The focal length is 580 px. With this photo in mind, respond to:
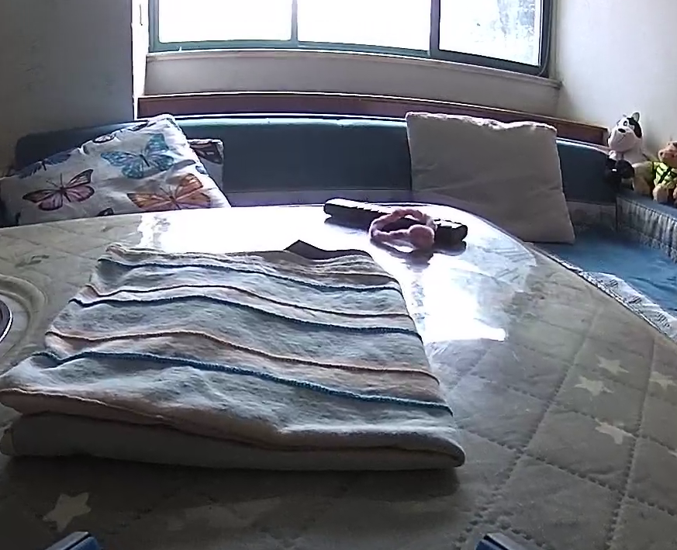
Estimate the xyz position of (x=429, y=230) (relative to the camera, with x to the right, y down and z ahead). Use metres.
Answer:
(0.086, -0.044, 0.547)

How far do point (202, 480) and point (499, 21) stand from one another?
3.11m

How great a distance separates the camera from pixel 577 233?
2.10 meters

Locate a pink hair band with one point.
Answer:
[404, 232]

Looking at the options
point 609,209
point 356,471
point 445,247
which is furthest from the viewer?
point 609,209

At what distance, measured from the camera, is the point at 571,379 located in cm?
31.6

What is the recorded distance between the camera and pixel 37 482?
0.20m

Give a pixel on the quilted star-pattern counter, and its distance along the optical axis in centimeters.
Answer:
[559, 482], 22.4 centimeters

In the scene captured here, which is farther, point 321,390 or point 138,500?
point 321,390

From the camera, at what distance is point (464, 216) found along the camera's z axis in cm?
70.8

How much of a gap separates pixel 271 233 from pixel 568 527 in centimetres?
43.2

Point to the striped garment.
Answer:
(233,358)

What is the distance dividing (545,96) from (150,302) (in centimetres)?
297.7

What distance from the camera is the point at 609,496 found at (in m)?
0.21

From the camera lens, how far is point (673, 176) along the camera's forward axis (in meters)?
1.95

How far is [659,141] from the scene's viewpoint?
211.5 cm

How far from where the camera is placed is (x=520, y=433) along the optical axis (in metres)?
0.26

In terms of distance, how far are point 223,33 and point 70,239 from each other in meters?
2.31

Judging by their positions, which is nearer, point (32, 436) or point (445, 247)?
point (32, 436)

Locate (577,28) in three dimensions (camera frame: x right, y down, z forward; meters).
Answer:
(1.224, -1.320, 2.608)
